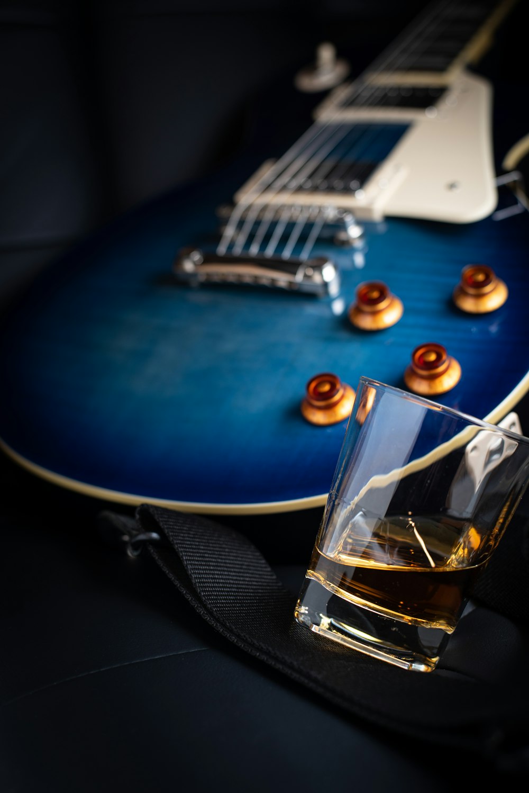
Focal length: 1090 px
The amber-topped knob at (431, 370) lies at roughly 54 cm from the camera.
The amber-topped knob at (431, 370) is roughly 3 cm across.
In real life, the thick glass base at (369, 629) is about 6 cm long.
